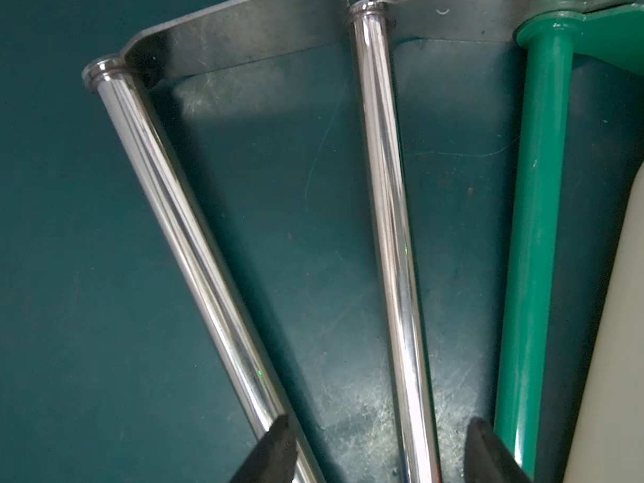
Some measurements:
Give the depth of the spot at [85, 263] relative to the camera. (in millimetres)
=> 221 millimetres
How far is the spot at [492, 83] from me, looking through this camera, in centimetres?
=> 18.9 centimetres
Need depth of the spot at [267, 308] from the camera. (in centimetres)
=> 20.8 centimetres
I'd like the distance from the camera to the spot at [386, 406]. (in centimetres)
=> 19.9 centimetres
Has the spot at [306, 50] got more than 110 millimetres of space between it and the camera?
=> yes
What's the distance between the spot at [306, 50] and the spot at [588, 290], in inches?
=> 8.1 inches
